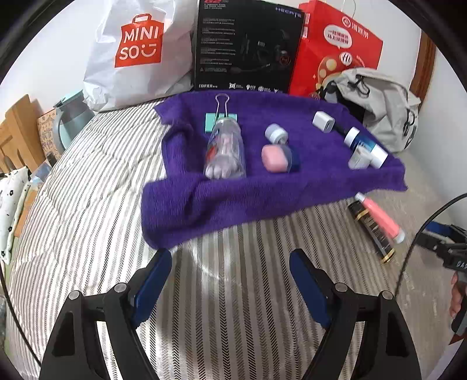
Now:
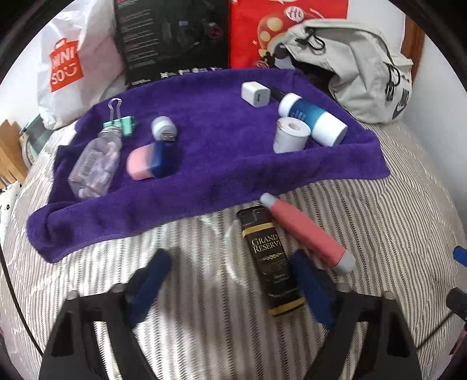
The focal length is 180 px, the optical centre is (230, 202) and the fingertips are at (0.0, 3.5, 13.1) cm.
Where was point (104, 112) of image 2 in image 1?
[191, 103]
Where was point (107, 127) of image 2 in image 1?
[225, 118]
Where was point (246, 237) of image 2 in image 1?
[359, 219]
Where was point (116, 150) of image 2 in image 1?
[239, 141]
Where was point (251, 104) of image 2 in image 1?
[320, 129]
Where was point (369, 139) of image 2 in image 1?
[398, 165]
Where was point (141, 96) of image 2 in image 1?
[231, 100]
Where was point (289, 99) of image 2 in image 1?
[353, 131]
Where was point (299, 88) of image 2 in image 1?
[347, 121]
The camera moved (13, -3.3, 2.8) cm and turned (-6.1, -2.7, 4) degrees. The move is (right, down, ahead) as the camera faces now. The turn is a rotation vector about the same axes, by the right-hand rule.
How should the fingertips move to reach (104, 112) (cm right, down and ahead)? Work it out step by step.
In image 1: (191, 103)
Lens distortion: too large to triangulate
Depth ≈ 19.3 cm
Right of the camera ≈ -18.9 cm
Down from the camera ≈ -13.5 cm
Offset = (right, down, depth) − fingertips = (-18.9, -13.5, 19.3) − (0.0, 3.5, 13.1) = (-18.9, -17.0, 6.2) cm
Is that point where the fingertips would close? no
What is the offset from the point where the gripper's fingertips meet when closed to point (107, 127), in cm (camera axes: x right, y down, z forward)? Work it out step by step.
In image 1: (225, 118)
Lens distortion: too large to triangulate
Depth ≈ 15.0 cm
Right of the camera ≈ -13.5 cm
Down from the camera ≈ -8.2 cm
Offset = (right, down, depth) − fingertips = (-13.5, -8.2, 15.0) − (0.0, 3.5, 13.1) = (-13.5, -11.7, 1.9) cm
Is that point where the fingertips would close? no
